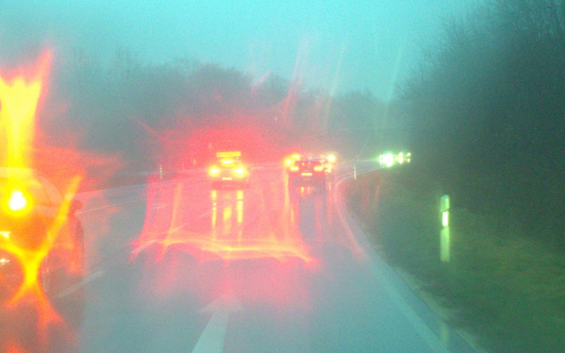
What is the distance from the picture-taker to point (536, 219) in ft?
93.3

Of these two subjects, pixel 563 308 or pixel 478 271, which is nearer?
pixel 563 308

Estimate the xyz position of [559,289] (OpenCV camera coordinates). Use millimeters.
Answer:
(3114, 1260, 12857)

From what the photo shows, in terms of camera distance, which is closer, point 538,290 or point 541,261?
point 538,290

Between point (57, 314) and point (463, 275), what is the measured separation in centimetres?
543

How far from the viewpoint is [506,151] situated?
4043cm

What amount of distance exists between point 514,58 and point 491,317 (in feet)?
112

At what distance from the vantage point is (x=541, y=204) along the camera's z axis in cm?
3118

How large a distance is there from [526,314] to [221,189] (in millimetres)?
47620

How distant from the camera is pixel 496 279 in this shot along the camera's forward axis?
14.3 meters

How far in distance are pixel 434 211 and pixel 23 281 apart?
263 inches

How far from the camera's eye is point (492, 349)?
9.47 meters

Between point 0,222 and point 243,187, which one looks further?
point 243,187

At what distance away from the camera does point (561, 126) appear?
28282 millimetres

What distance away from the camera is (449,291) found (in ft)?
44.3

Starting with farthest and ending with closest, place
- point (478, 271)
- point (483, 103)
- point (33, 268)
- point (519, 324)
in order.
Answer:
point (483, 103) → point (478, 271) → point (33, 268) → point (519, 324)

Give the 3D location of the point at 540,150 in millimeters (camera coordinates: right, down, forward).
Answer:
(7675, -761, 34120)

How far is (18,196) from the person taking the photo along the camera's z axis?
11.8 metres

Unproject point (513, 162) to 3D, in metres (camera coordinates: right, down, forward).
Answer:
(7.26, -0.43, 36.05)

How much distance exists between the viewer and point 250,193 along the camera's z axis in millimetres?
58441

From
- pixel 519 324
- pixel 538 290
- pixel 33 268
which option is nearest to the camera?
pixel 519 324

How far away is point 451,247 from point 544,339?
21.5 feet

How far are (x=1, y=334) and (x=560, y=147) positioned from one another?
24768 millimetres
